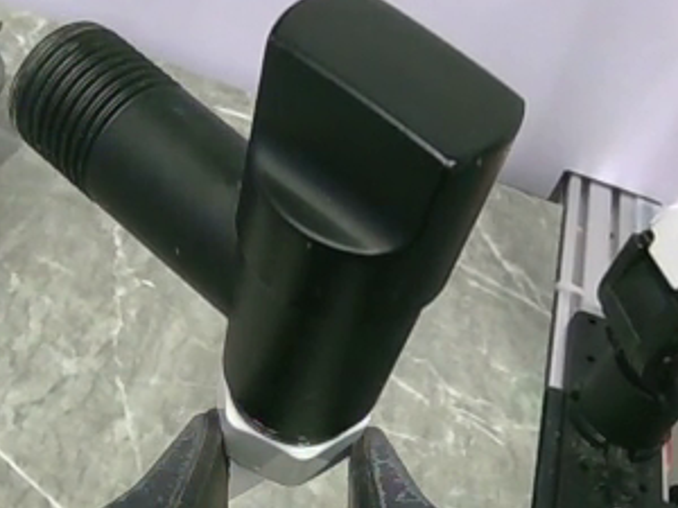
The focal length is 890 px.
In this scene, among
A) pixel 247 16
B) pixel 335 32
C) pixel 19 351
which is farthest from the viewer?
pixel 247 16

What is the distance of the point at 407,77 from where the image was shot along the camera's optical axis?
0.275 feet

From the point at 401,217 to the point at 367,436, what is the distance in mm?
55

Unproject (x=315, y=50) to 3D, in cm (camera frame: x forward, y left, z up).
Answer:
(8.4, 0.2, 1.9)

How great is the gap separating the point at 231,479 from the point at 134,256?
48.5 centimetres

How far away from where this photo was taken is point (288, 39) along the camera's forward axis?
0.084m

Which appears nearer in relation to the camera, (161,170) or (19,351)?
(161,170)

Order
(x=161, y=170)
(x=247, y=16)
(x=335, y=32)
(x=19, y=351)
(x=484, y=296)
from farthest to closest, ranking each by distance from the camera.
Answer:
1. (x=247, y=16)
2. (x=484, y=296)
3. (x=19, y=351)
4. (x=161, y=170)
5. (x=335, y=32)

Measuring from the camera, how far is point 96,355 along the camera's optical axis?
1.764 feet

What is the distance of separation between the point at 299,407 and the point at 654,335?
0.424 meters

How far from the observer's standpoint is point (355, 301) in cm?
9.6

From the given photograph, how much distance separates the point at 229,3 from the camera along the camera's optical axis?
79.7cm

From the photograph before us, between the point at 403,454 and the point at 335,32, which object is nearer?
the point at 335,32

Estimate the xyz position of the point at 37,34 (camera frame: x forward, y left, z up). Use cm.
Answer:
(77.7, 26.0, 18.8)

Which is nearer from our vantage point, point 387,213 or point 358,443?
point 387,213

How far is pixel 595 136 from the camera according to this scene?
79.6 centimetres

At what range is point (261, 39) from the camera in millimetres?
811

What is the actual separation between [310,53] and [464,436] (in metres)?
0.506

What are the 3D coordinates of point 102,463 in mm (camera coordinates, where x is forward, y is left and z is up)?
(482, 131, -117)

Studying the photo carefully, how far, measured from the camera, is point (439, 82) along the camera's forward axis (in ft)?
0.277

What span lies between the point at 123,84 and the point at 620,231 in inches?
28.09

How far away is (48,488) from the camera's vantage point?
18.24 inches
